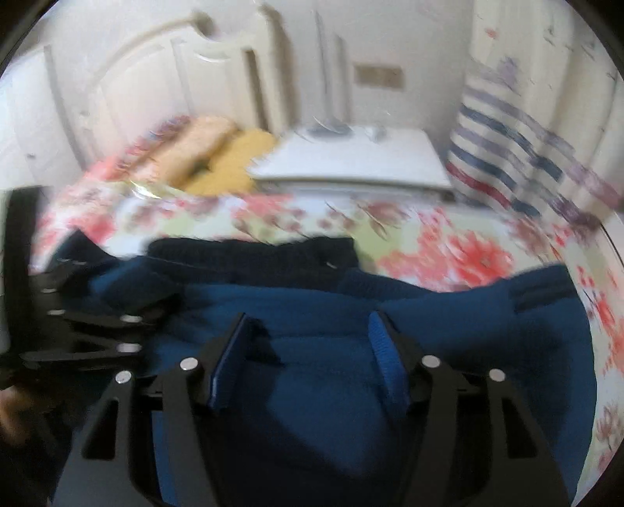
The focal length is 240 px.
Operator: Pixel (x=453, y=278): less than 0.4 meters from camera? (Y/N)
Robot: Y
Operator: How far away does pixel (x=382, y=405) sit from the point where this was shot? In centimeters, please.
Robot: approximately 8.0 centimeters
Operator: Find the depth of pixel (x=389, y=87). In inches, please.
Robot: approximately 26.3 inches
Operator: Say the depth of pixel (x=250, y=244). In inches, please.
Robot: approximately 7.3 inches
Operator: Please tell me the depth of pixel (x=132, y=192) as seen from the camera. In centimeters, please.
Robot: approximately 33.5 centimeters
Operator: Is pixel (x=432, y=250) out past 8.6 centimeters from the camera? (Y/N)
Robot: Y
